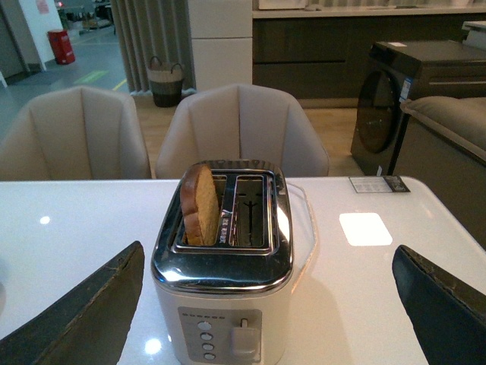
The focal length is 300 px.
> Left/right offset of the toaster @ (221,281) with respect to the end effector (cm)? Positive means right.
-2.9
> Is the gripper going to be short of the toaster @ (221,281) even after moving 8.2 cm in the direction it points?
yes
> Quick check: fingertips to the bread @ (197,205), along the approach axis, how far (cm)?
20.4
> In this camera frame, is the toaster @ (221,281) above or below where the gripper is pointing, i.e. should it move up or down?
down
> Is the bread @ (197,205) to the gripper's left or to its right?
left
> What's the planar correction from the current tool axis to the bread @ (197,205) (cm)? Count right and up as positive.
(-5.9, -11.7)
